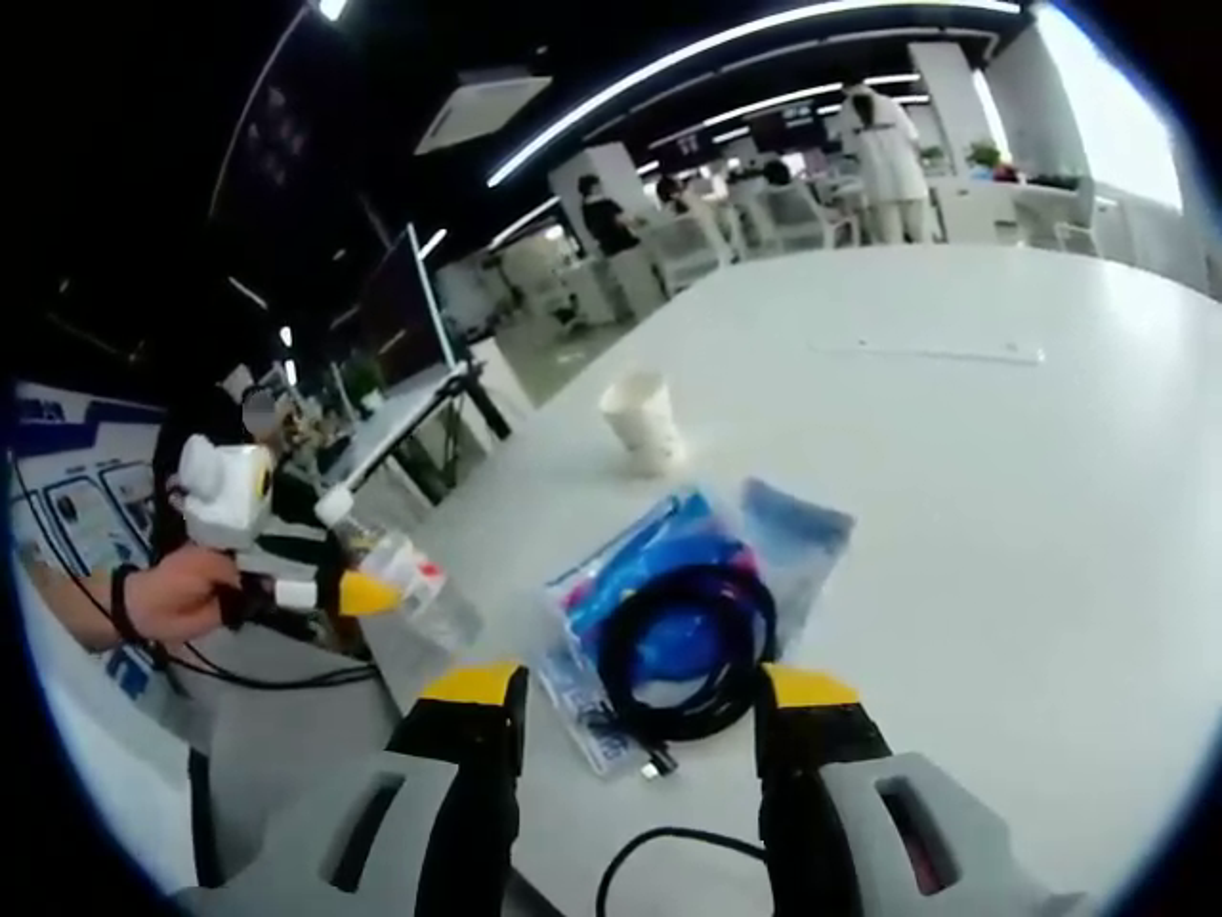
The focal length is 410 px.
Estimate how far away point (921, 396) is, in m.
0.308
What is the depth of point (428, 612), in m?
0.280
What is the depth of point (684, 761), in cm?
17.8
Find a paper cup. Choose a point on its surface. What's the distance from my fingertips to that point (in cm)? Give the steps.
Where the fingertips would meet: pixel (664, 642), depth ~ 12.8 cm
Paper cup: pixel (663, 449), depth ~ 37.4 cm
Ahead = object depth - fingertip depth = 37.4 - 12.8 = 24.6 cm
Right of the fingertips ~ 1.9 cm
Down from the fingertips ~ -8.1 cm
Straight-line distance = sqrt(ahead**2 + right**2 + down**2) = sqrt(24.6**2 + 1.9**2 + (-8.1)**2) = 26.0 cm
